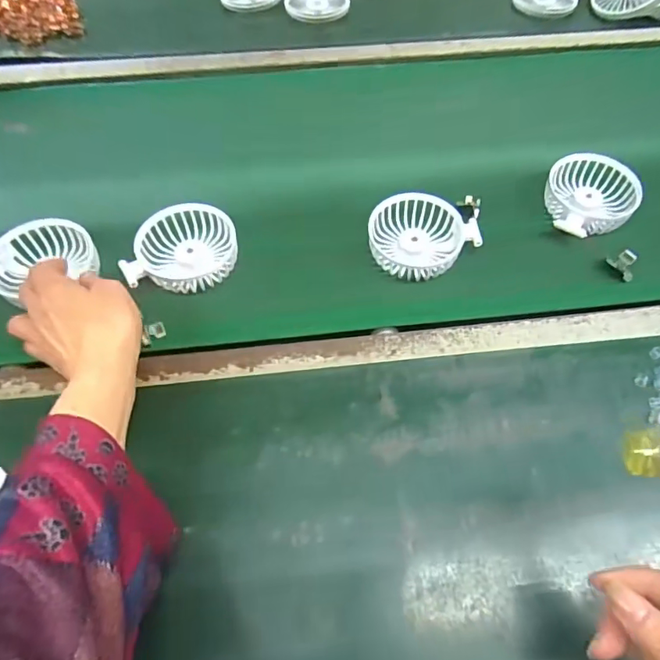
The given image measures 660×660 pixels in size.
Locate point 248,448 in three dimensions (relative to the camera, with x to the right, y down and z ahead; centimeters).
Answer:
(-6.1, 9.1, 38.4)

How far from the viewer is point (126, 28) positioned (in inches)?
27.63

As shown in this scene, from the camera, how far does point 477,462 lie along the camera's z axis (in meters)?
0.38

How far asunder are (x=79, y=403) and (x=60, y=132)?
440 mm

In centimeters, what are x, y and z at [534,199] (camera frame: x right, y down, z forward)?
(20.7, -13.1, 50.2)

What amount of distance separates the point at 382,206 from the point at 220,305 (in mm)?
181

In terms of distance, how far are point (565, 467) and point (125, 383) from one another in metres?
0.32

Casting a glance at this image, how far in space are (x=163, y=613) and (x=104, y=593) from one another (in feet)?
0.31

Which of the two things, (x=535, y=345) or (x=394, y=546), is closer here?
(x=394, y=546)

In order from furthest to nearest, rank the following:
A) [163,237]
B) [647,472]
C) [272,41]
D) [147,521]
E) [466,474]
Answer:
[272,41], [163,237], [466,474], [147,521], [647,472]

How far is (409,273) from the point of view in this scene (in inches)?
18.38

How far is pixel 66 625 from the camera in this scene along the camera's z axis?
0.718 feet

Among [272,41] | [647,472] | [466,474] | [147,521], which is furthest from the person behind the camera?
[272,41]

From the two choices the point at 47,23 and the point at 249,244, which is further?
the point at 47,23

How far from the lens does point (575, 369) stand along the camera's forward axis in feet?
1.34

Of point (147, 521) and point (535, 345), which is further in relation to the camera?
point (535, 345)

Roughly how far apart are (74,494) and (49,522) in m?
0.02

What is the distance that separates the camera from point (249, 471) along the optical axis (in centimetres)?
37.7

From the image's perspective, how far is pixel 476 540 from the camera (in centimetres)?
34.8

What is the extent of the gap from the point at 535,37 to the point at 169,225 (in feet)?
1.77

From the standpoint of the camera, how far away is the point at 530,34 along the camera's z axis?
0.66m

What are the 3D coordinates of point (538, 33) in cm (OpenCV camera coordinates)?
(27.7, -39.1, 66.2)

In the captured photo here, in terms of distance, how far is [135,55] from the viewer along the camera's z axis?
2.175ft
